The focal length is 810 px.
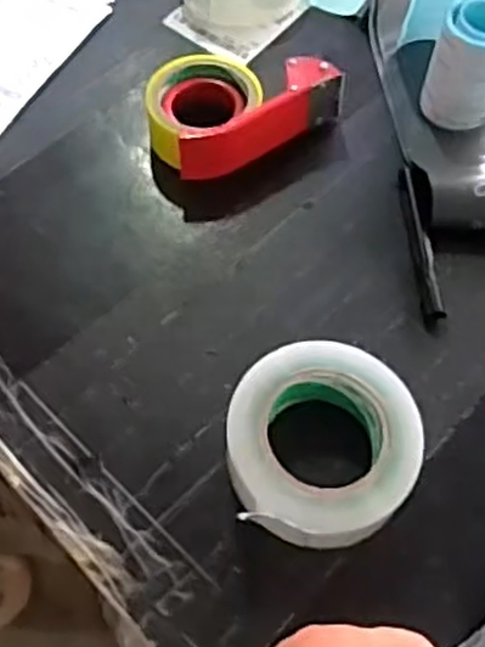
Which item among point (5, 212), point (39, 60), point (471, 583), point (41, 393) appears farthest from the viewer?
point (39, 60)

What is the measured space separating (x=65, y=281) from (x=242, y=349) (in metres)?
0.15

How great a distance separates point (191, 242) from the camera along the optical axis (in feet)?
2.14

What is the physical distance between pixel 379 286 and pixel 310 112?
0.17 meters

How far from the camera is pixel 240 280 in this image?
635mm

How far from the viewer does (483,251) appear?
0.68 meters

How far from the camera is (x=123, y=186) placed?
67.3cm

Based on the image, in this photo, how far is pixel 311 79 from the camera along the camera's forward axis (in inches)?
26.04

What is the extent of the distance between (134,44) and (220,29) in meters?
0.09

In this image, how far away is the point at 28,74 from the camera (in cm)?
73.9

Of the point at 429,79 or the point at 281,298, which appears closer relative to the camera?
the point at 281,298

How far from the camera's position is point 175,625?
53.3 centimetres

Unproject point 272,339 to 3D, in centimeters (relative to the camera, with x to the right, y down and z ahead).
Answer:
(2.2, 1.1, 61.1)

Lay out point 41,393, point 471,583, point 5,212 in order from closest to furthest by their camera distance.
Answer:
point 471,583
point 41,393
point 5,212

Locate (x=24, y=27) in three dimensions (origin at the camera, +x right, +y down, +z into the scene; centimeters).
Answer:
(-21.6, -29.2, 76.6)

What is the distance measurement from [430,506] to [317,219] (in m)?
0.24

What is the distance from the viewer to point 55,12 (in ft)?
2.54

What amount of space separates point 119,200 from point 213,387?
0.608ft

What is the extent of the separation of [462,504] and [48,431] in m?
0.29

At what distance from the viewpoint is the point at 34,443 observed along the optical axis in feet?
1.90

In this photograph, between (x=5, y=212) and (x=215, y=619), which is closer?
(x=215, y=619)

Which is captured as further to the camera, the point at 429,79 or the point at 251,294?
the point at 429,79

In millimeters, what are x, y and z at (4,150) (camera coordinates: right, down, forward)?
(-210, -152, 693)
